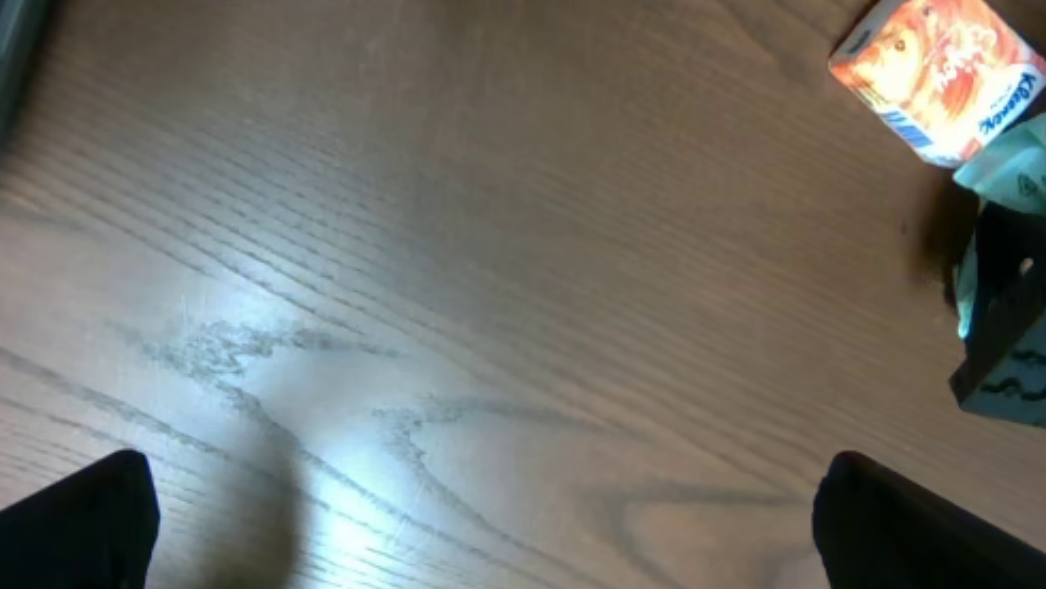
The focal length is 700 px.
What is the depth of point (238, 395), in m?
0.305
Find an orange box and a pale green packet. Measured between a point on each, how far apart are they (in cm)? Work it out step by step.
Orange box: at (936, 62), depth: about 27.9 cm
Pale green packet: at (1036, 171), depth: about 28.5 cm
Difference across the image: about 6.3 cm
Depth difference = 28.5 - 27.9 = 0.6 cm
Distance = sqrt(difference across the image^2 + depth difference^2) = sqrt(6.3^2 + 0.6^2) = 6.3 cm
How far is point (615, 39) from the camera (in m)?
0.290
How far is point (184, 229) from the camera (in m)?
0.287
